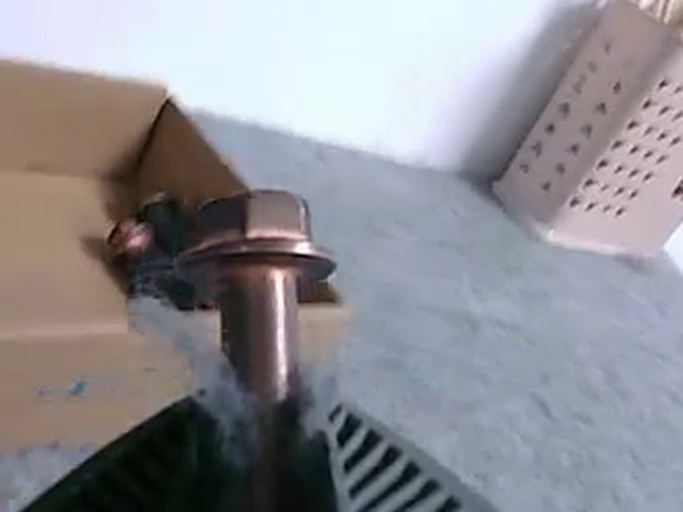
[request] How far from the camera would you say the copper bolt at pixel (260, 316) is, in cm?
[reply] Depth: 11.1 centimeters.
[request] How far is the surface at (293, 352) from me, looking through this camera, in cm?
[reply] I'd say 11.2 centimeters.
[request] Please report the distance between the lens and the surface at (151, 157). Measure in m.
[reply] Looks like 0.423 meters.
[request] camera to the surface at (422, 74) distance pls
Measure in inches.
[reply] Close to 23.9 inches.
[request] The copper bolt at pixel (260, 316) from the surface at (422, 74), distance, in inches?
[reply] The distance is about 20.2 inches.
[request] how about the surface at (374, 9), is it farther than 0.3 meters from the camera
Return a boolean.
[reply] true
